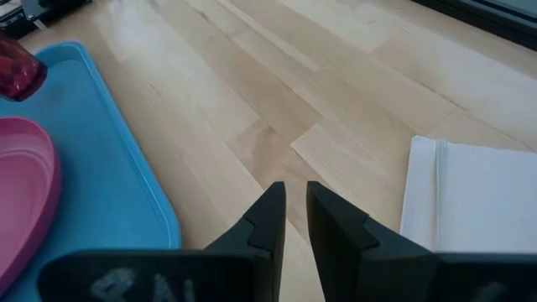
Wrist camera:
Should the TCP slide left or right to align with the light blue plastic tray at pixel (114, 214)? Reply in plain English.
To bring the tool in line with the light blue plastic tray at pixel (114, 214), nudge it left.
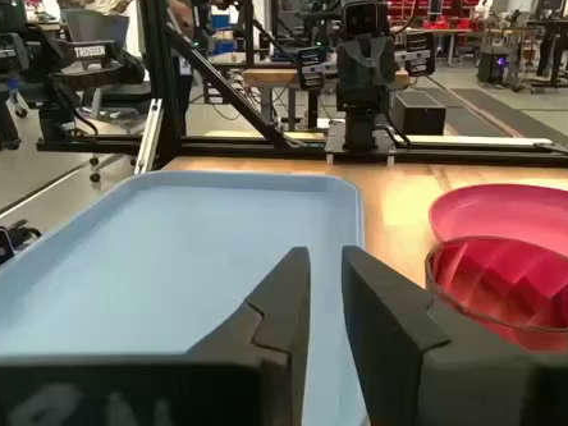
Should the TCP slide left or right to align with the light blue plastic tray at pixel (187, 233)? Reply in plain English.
To bring the tool in line with the light blue plastic tray at pixel (187, 233), nudge it left.
